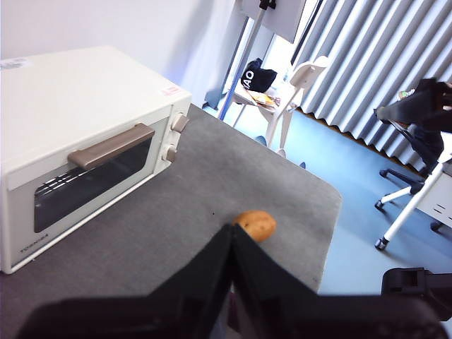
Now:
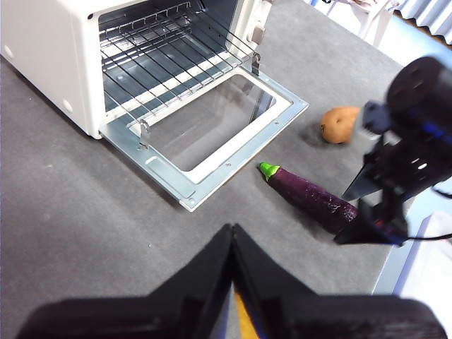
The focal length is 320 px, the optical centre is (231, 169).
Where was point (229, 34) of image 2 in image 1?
[145, 156]
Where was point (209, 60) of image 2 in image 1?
[127, 181]
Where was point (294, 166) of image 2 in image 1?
hidden
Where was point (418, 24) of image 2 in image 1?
[316, 117]
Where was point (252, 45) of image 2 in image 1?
[166, 163]
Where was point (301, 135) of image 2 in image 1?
hidden
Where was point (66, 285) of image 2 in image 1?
out of view
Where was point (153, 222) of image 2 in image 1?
out of view
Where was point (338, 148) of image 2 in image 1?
hidden
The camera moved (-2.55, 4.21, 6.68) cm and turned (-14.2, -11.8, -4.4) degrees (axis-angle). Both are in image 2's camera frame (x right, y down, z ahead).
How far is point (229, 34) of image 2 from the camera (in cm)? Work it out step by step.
Same point in image 1: (145, 156)
Lens distortion: small
Without the rotation = (145, 156) rotated by (14.2, 11.8, 4.4) degrees = (215, 71)
Disparity in y = 71 - 34 = 37 px
Pixels from centre = 71 - 169 = -98 px
Depth = (focal length × move down - pixels from centre × move ahead) / disparity = (320 × 4.21 - (-98) × 6.68) / 37 = (1347.2 - (-654.64)) / 37 = 2001.84 / 37 = 54.1 cm
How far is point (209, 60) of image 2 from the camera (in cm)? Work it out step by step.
Same point in image 1: (127, 181)
Lens distortion: small
Without the rotation = (127, 181) rotated by (14.2, 11.8, 4.4) degrees = (197, 96)
Disparity in y = 96 - 60 = 36 px
Pixels from centre = 96 - 169 = -73 px
Depth = (focal length × move down - pixels from centre × move ahead) / disparity = (320 × 4.21 - (-73) × 6.68) / 36 = (1347.2 - (-487.64)) / 36 = 1834.84 / 36 = 51.0 cm
